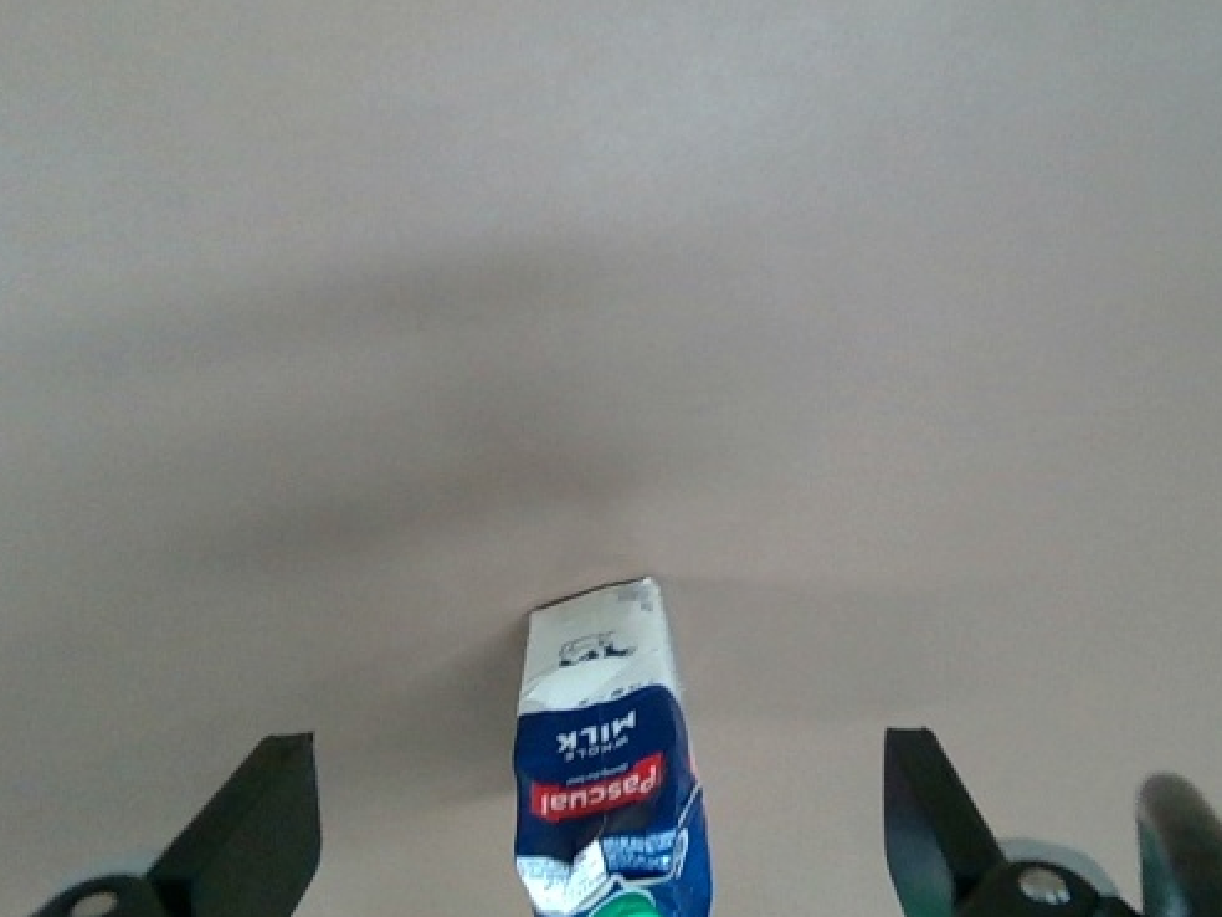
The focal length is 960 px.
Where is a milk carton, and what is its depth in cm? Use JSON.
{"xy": [612, 828], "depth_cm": 35.1}
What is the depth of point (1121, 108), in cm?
48.8
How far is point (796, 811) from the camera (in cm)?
57.4
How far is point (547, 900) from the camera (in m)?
0.336
